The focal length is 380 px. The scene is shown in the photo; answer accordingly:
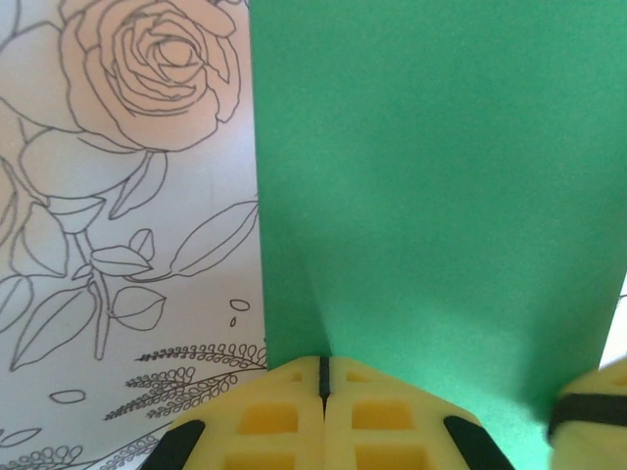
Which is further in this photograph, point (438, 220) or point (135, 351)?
point (438, 220)

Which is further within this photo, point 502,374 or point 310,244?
point 502,374

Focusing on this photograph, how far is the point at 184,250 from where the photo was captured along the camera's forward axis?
0.071 metres

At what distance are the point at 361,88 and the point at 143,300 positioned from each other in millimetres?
57

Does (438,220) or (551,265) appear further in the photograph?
(551,265)

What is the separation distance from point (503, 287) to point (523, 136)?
4.5cm

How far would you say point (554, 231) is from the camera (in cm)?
11.6

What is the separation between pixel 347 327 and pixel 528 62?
76mm

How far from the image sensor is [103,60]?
56 millimetres

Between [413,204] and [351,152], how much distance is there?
2.2 centimetres

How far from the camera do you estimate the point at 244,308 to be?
0.263 feet

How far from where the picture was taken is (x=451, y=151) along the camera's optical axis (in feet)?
0.289

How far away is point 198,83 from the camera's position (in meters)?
0.063

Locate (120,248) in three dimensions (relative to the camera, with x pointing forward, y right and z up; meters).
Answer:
(0.066, -0.034, -0.002)

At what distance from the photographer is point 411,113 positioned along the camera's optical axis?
80mm

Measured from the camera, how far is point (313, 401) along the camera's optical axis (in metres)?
0.069

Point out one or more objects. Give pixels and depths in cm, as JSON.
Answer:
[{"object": "green paper", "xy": [431, 186], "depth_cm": 9.0}]

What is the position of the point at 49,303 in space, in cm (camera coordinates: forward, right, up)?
(6.3, -4.5, -1.1)
